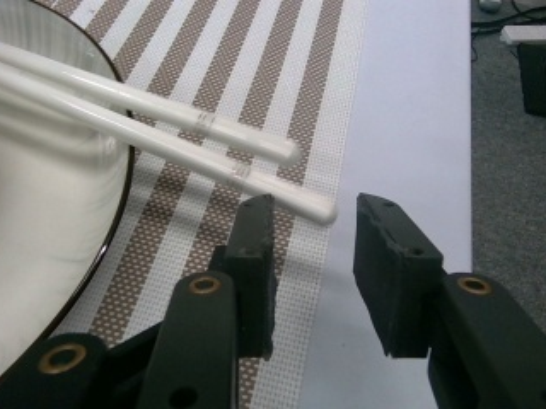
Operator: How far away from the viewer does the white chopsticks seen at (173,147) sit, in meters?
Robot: ~0.102 m
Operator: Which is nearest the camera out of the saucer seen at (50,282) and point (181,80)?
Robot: The saucer seen at (50,282)
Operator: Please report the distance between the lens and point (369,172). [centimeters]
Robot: ~15.7 cm
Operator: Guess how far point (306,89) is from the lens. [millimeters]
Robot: ~177 mm
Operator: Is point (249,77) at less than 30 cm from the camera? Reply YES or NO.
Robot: YES
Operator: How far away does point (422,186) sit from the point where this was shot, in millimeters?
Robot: ~155 mm
